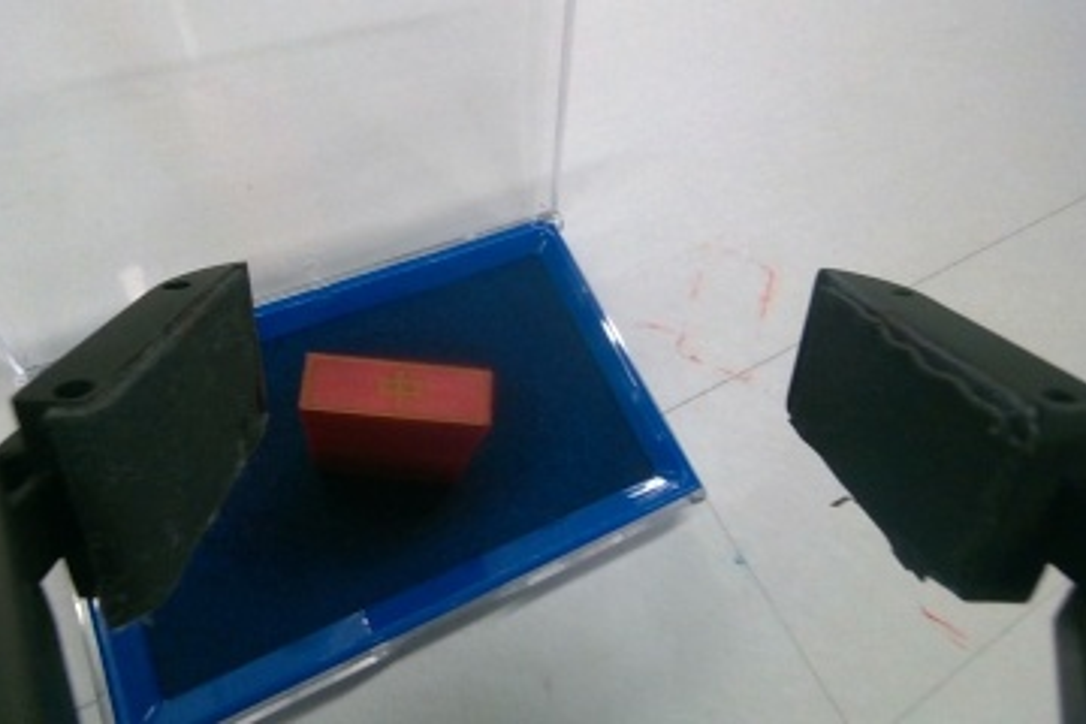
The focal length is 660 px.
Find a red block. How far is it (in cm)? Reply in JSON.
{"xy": [393, 411], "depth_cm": 12.6}
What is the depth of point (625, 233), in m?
0.207
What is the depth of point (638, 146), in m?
0.222
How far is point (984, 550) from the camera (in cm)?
6.5
